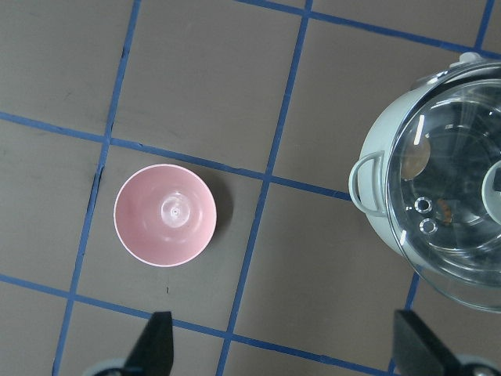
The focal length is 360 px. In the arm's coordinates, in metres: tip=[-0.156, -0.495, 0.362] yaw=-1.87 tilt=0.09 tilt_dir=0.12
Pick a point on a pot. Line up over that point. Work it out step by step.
Pot: at (437, 180)
Where the gripper would land: (271, 223)
Gap right in the image ≈ 0.208 m
Gap up in the image ≈ 0.060 m
Image right, in the arm's axes = (cos(yaw), sin(yaw)) = (cos(-1.87), sin(-1.87)) = (-0.295, -0.956)
Image up, in the arm's axes = (-sin(yaw), cos(yaw)) = (0.956, -0.295)
Move = gap right × image right + gap up × image up = 0.208 × (-0.295, -0.956) + 0.060 × (0.956, -0.295) = (-0.004, -0.217) m
Target = tip + move = (-0.156, -0.495) + (-0.004, -0.217) = (-0.160, -0.712) m
Distance to move = √((-0.004)² + (-0.217)²) = 0.217 m
Lined up already (within 0.02 m)? 0.217 ≥ 0.02, so no
